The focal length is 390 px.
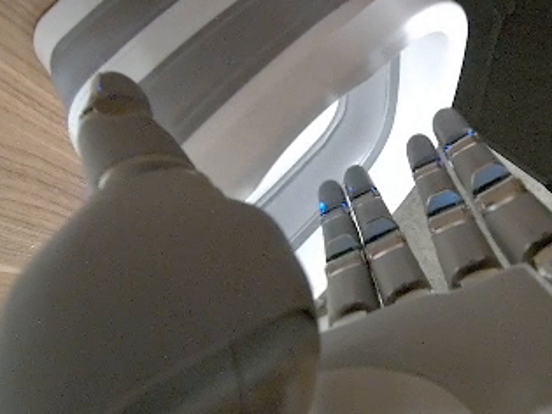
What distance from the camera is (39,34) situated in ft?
0.853

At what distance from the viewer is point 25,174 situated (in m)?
0.333

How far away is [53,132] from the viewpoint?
12.73 inches

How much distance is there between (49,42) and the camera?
0.252 metres

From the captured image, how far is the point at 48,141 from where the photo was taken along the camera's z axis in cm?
32.6

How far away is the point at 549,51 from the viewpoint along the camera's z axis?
51.8 cm

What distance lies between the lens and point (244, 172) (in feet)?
0.447

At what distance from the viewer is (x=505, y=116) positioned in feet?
2.420

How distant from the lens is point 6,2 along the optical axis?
252mm
